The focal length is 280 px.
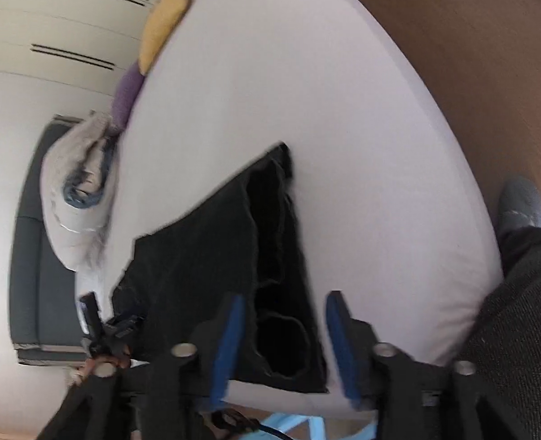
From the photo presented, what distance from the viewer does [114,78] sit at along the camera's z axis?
2098 millimetres

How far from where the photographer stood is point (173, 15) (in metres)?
0.784

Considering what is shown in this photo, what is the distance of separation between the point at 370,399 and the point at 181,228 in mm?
337

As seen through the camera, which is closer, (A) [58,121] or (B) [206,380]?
(B) [206,380]

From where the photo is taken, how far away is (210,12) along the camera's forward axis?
51.8 cm

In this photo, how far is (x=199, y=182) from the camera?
0.356m

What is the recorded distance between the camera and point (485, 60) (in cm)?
51.3

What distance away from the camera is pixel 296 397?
0.192 metres

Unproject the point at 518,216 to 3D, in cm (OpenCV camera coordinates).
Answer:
(47.0, -1.1, 37.1)

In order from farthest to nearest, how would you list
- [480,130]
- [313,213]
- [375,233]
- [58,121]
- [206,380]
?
[58,121] > [480,130] > [313,213] > [375,233] > [206,380]

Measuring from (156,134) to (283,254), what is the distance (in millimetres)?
543

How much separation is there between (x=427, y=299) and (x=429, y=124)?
103 millimetres

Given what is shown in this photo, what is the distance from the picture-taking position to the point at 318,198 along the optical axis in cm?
19.7

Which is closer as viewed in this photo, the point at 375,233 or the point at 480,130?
the point at 375,233

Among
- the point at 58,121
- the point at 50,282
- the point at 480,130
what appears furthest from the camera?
the point at 58,121

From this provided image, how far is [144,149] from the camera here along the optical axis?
68.3cm

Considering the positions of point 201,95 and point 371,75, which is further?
point 201,95

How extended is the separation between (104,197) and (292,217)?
1.048 meters

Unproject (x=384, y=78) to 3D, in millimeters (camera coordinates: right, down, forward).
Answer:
(78, -99, 163)

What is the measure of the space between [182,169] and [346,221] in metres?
0.316

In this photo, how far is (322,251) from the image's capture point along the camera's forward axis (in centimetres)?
18.8

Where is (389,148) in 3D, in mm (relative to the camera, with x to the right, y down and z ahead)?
(74, -45, 157)

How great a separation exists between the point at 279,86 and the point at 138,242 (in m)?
0.399
